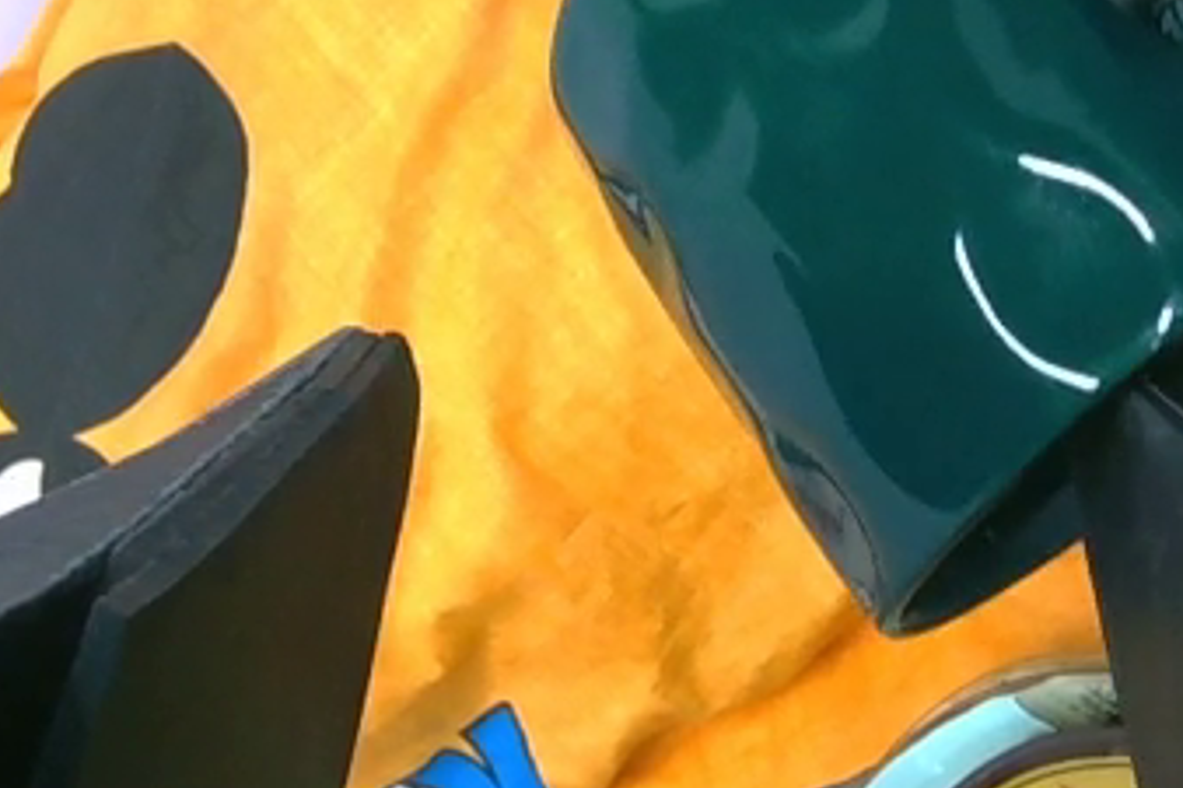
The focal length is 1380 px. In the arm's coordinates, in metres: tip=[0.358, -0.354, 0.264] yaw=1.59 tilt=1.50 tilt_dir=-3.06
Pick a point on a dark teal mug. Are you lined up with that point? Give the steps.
Dark teal mug: at (932, 194)
Going straight down, the gripper lands at: (742, 373)
Offset right in the image ≈ 0.030 m
Offset up in the image ≈ 0.006 m
Image right, in the arm's axes = (cos(yaw), sin(yaw)) = (cos(1.59), sin(1.59)) = (-0.019, 1.000)
Image up, in the arm's axes = (-sin(yaw), cos(yaw)) = (-1.000, -0.019)
Move = offset right * image right + offset up * image up = 0.030 * (-0.019, 1.000) + 0.006 * (-1.000, -0.019) = (-0.007, 0.030) m
Goal = tip + move = (0.358, -0.354) + (-0.007, 0.030) = (0.351, -0.324) m
Length of the move = sqrt((-0.007)^2 + 0.030^2) = 0.031 m
Lined up (within 0.02 m)? 0.031 >= 0.02, so no
